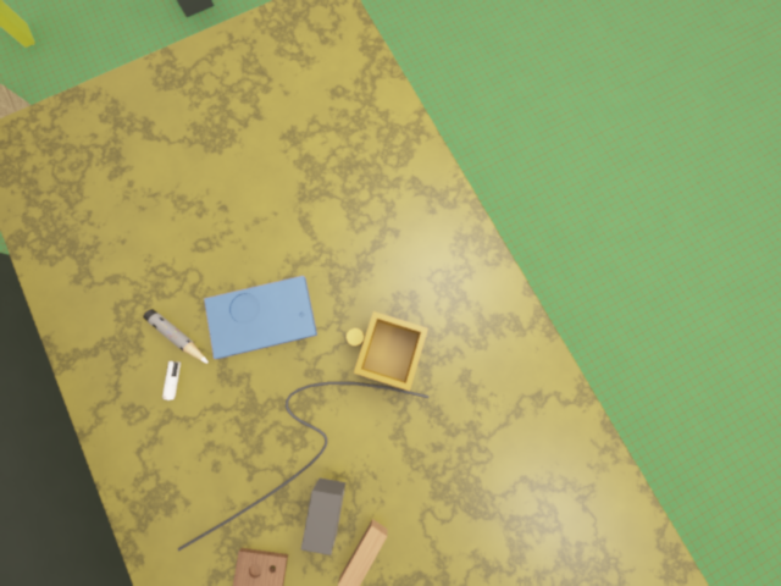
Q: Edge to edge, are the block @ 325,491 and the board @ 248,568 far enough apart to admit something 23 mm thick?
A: yes
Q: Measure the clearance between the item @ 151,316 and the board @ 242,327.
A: 11 mm
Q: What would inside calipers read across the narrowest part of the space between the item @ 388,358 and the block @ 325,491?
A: 145 mm
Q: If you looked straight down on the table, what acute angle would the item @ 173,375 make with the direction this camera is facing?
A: 2°
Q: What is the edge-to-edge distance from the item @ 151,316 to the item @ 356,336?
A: 197 mm
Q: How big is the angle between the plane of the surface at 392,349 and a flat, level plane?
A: 0°
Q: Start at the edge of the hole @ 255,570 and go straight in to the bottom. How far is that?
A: 6 mm
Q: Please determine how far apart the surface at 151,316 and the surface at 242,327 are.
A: 127 mm
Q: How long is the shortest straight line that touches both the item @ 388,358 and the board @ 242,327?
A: 71 mm
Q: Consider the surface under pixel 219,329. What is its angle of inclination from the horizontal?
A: 0°
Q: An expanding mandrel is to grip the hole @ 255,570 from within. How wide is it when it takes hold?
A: 17 mm
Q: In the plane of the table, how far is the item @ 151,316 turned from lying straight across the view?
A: 38°
